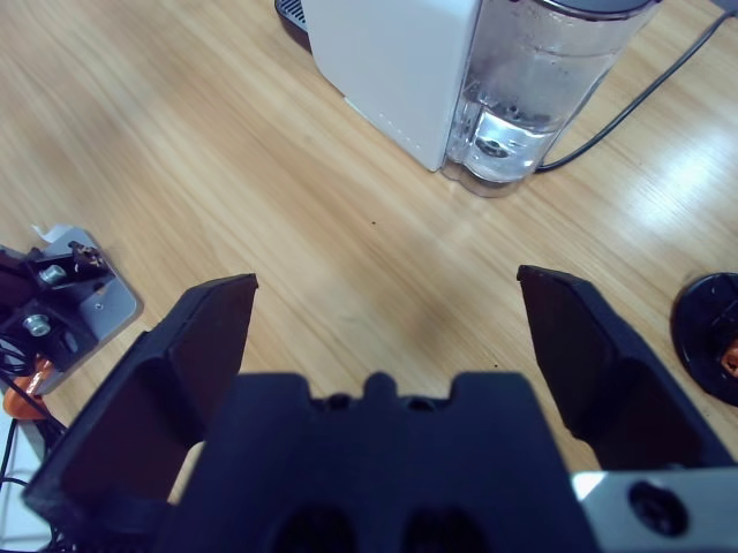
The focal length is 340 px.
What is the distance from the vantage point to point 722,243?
0.296 meters

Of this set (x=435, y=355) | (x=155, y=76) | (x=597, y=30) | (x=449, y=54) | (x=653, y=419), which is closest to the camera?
(x=653, y=419)

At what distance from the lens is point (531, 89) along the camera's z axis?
0.671 feet

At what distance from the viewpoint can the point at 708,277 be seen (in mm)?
279

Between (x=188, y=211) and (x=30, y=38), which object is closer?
(x=188, y=211)

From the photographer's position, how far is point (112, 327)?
0.924 ft

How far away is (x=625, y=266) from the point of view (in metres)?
0.293

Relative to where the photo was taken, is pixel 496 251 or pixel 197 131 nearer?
pixel 496 251

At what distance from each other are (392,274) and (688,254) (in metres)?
0.259

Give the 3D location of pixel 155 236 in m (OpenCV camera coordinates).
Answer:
(-0.203, -0.052, 0.311)

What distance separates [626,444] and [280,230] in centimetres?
28.9

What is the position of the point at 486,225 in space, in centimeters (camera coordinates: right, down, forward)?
(9.6, -6.1, 30.6)

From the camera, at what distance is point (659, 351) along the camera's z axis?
264 mm

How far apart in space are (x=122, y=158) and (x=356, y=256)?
0.844 ft

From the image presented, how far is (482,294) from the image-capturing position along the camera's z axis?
0.948ft

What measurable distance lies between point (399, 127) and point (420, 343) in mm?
193

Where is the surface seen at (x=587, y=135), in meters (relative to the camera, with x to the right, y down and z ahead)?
(0.202, -0.153, 0.329)

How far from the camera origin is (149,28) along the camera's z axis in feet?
1.263

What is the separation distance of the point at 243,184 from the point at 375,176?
0.408 feet

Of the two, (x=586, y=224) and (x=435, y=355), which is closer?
(x=435, y=355)

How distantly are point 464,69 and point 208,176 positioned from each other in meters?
0.245

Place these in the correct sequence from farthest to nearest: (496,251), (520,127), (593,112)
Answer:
(593,112) > (496,251) > (520,127)

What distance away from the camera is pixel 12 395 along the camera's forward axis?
252 millimetres
